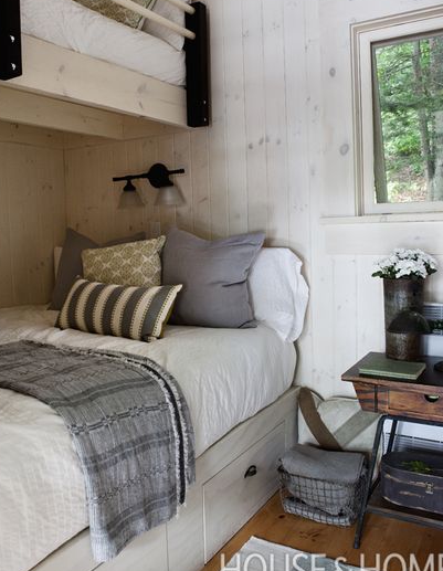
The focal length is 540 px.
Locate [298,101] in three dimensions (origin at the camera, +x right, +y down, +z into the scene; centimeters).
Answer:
(35, -83, 239)

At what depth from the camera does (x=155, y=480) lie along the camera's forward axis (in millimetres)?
1444

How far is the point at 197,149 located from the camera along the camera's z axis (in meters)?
2.70

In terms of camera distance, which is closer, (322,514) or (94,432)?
(94,432)

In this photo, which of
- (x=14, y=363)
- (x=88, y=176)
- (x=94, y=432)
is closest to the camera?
(x=94, y=432)

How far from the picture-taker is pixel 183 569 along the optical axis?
5.55 feet

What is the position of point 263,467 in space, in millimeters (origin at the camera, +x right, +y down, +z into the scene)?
(169, 736, 2196)

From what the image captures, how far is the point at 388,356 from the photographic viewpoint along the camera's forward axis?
2042 mm

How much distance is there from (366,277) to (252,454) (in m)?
0.88

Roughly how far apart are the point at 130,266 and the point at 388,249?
1090 millimetres

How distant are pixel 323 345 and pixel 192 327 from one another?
2.06ft

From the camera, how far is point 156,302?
2024 millimetres

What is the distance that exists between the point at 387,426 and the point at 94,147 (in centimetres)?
215

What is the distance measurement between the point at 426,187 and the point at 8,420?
1817 millimetres

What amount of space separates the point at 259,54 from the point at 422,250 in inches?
46.0

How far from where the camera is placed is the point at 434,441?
222 cm

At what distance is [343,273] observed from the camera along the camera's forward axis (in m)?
2.37

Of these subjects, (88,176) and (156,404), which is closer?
(156,404)

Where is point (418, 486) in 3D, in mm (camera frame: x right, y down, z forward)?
(684, 700, 1907)

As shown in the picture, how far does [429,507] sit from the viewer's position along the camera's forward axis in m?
1.90

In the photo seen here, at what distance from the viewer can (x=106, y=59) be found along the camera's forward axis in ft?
6.58

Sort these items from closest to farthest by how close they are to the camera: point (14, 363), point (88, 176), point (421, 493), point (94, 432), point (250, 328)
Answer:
point (94, 432) < point (14, 363) < point (421, 493) < point (250, 328) < point (88, 176)

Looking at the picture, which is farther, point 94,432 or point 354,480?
point 354,480
